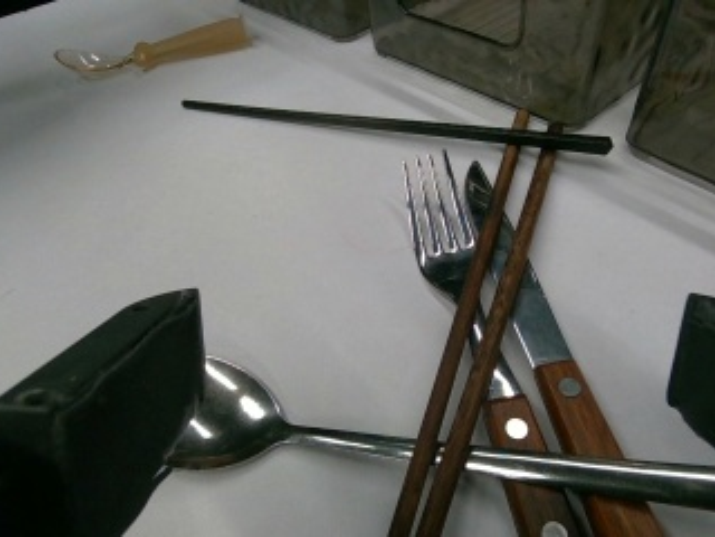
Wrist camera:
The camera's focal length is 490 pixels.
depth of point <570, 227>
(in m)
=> 0.185 m.
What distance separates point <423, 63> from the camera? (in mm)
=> 276 mm.
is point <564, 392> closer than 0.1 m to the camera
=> Nope.
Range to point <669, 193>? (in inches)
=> 7.4 in.
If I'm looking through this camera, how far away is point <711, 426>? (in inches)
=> 3.0 in.
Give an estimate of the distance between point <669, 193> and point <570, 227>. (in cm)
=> 4.4 cm.
